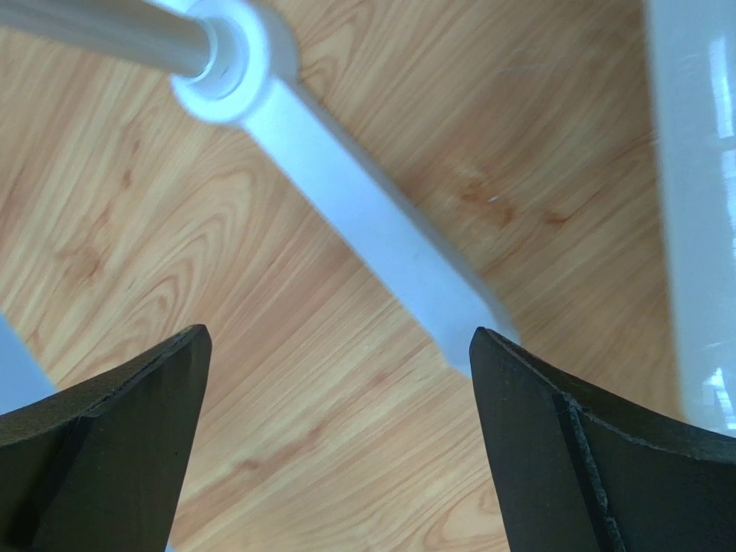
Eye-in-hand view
<question>Check whether the camera can see a rack post.</question>
<answer>Yes.</answer>
